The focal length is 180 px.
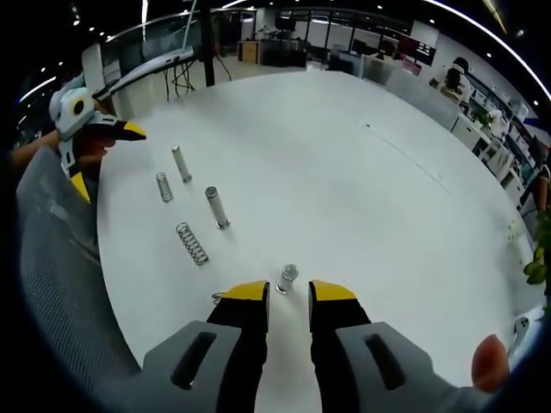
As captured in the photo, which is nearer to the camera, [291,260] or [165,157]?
[291,260]

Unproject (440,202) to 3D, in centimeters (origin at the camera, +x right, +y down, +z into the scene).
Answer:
(30.0, -0.1, 25.4)

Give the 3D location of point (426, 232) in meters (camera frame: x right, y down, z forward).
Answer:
(0.216, 0.045, 0.211)

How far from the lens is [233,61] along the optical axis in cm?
393.8

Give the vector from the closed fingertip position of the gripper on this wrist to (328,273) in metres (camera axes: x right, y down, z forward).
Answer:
(0.042, 0.010, 0.049)

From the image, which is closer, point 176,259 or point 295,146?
point 176,259

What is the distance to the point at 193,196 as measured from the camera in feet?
0.727

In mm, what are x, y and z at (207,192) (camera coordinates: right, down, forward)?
(-69, -10, 155)

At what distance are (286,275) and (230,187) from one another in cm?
15.5

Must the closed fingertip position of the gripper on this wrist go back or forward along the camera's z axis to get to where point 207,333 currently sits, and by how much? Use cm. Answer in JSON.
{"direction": "back", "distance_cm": 7.3}

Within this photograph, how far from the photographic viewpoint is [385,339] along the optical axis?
0.045m

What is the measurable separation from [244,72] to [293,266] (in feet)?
13.827

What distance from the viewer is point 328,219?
0.215 metres

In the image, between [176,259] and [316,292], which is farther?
[176,259]

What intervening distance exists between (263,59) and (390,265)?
5243mm

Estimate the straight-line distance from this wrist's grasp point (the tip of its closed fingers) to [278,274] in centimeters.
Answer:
4.7

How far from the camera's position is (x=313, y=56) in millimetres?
3682

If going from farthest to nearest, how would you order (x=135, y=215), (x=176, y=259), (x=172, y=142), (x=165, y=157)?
1. (x=172, y=142)
2. (x=165, y=157)
3. (x=135, y=215)
4. (x=176, y=259)

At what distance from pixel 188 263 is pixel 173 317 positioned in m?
0.063

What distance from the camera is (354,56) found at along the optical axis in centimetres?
301.8

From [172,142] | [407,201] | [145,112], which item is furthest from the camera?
[145,112]

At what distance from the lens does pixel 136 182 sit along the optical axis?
0.230 meters

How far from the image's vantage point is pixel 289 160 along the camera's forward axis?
0.906 feet

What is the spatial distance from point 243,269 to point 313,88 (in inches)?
24.16

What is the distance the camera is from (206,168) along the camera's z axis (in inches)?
10.05

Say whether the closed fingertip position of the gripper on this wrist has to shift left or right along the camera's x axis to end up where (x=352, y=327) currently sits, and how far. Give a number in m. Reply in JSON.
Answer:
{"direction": "right", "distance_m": 0.023}

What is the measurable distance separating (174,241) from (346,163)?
0.274 meters
